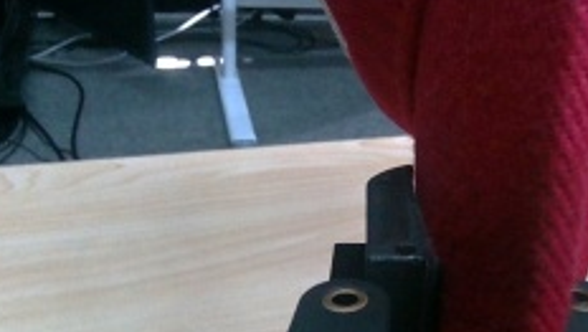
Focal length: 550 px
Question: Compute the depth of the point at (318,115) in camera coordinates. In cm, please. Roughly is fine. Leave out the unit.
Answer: 162

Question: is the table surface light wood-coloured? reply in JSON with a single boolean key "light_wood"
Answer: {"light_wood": true}

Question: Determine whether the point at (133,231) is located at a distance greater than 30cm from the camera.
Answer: Yes

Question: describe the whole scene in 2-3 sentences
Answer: A pale wood-grain surface fills the lower left, with black gripper hardware in front of it and a large piece of red ribbed fabric down the right side. Beyond the edge of the surface there's a grey floor with loose cables and a light-coloured metal leg or stand.

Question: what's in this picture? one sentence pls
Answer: A wrist or gripper camera view of a pale wood-grain tabletop with black gripper parts at the bottom, red textured fabric on the right and a grey floor with cables behind.

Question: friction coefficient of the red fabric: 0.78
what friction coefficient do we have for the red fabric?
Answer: The red fabric's friction coefficient is 0.78.

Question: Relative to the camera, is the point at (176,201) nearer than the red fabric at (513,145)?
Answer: No

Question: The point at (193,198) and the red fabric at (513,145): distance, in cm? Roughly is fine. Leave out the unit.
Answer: 36

